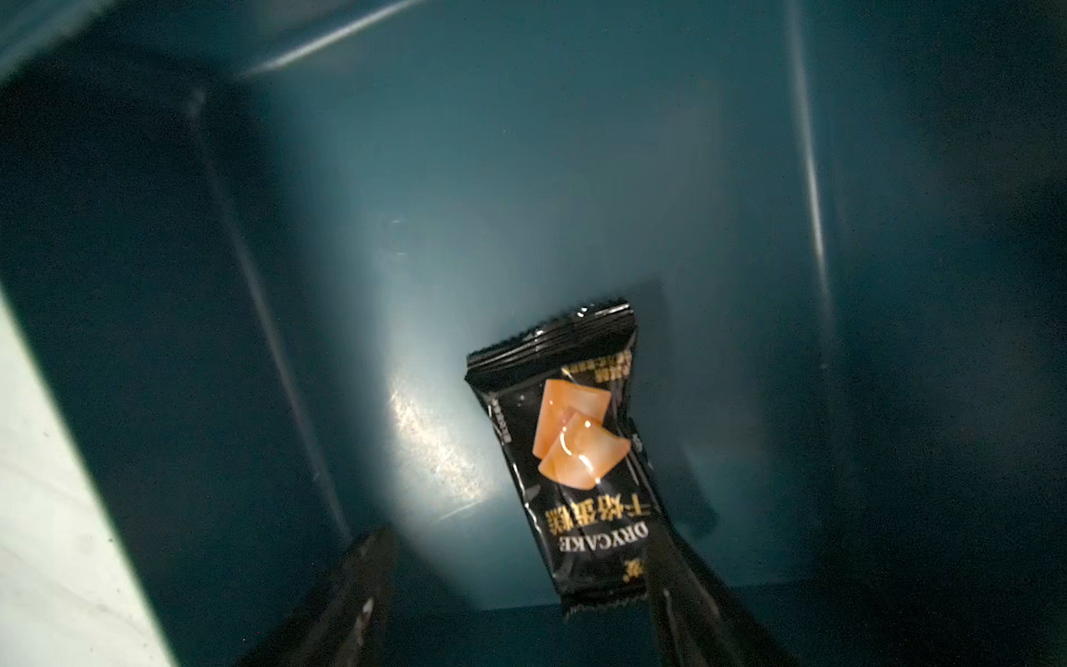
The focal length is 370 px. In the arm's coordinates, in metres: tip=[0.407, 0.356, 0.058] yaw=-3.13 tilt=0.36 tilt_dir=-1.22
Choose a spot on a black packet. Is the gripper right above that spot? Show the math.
Black packet: pixel (576, 457)
Where the gripper would land: (534, 499)
Gap right in the picture ~ 0.013 m
Gap up in the picture ~ 0.014 m
Picture right, in the arm's axes = (cos(yaw), sin(yaw)) = (cos(-3.13), sin(-3.13)) = (-1.000, -0.012)
Picture up, in the arm's axes = (-sin(yaw), cos(yaw)) = (0.012, -1.000)
Move = gap right * picture right + gap up * picture up = 0.013 * (-1.000, -0.012) + 0.014 * (0.012, -1.000) = (-0.013, -0.014) m
Target = tip + move = (0.407, 0.356) + (-0.013, -0.014) = (0.394, 0.342) m
Length of the move = sqrt((-0.013)**2 + (-0.014)**2) = 0.019 m
Lined up (within 0.02 m)? 0.019 < 0.02, so yes
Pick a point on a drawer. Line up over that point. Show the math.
Drawer: pixel (451, 173)
Where the gripper would land: (534, 499)
Gap right in the picture ~ -0.029 m
Gap up in the picture ~ 0.094 m
Picture right, in the arm's axes = (cos(yaw), sin(yaw)) = (cos(-3.13), sin(-3.13)) = (-1.000, -0.012)
Picture up, in the arm's axes = (-sin(yaw), cos(yaw)) = (0.012, -1.000)
Move = gap right * picture right + gap up * picture up = -0.029 * (-1.000, -0.012) + 0.094 * (0.012, -1.000) = (0.030, -0.094) m
Target = tip + move = (0.407, 0.356) + (0.030, -0.094) = (0.437, 0.262) m
Length of the move = sqrt(0.030**2 + (-0.094)**2) = 0.099 m
Lined up to begin with (within 0.02 m)? 0.099 >= 0.02, so no
